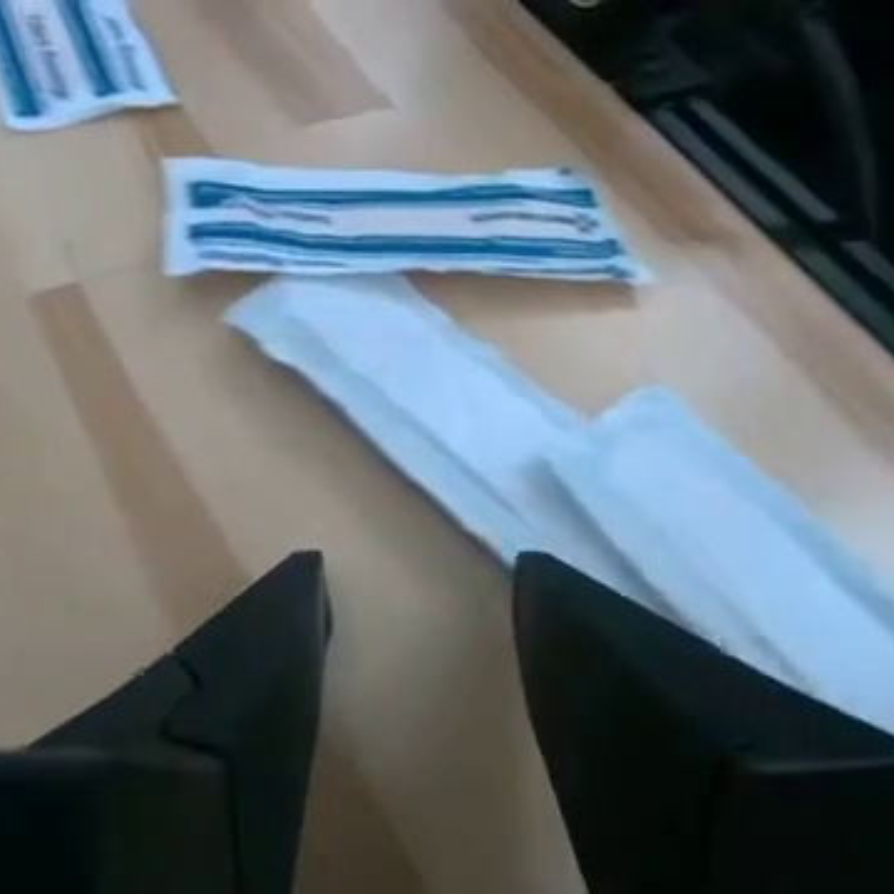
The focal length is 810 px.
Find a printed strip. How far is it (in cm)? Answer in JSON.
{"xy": [393, 222], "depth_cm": 15.4}
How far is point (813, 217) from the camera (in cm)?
17.2
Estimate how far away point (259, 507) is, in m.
0.120
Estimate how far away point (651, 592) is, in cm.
12.0
